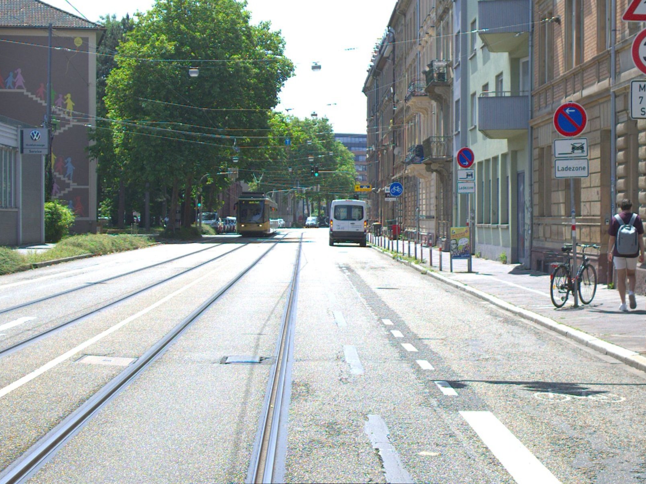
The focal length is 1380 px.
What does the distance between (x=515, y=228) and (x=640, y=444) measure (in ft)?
115

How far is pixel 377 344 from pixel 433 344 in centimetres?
72

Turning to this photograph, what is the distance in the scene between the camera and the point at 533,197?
42087 mm

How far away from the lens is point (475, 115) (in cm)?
5501

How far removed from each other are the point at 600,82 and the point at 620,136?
78.0 inches

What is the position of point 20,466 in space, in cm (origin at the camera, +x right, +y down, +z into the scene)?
(-189, 139, 863)

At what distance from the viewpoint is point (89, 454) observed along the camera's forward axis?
9.02 meters

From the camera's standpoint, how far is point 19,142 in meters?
63.4

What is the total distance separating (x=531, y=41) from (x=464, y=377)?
29.0 meters

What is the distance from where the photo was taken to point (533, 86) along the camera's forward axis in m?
43.3

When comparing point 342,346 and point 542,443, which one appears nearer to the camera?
point 542,443

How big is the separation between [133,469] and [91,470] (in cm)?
28

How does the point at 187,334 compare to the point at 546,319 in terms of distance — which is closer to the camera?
the point at 187,334

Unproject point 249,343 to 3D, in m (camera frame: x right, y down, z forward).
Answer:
(-0.91, 1.24, 17.12)

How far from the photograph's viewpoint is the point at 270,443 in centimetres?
952

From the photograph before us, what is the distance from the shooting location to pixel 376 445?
30.8 ft

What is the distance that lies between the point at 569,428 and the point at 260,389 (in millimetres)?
3172

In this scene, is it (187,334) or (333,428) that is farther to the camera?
(187,334)

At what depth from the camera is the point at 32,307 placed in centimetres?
2301

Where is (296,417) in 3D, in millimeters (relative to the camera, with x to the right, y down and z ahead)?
(-211, 1371, 10874)

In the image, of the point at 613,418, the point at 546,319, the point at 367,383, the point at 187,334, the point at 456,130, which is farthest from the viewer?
the point at 456,130

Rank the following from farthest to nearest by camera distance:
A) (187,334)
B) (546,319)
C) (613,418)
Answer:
(546,319) → (187,334) → (613,418)

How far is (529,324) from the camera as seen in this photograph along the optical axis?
20.7 meters
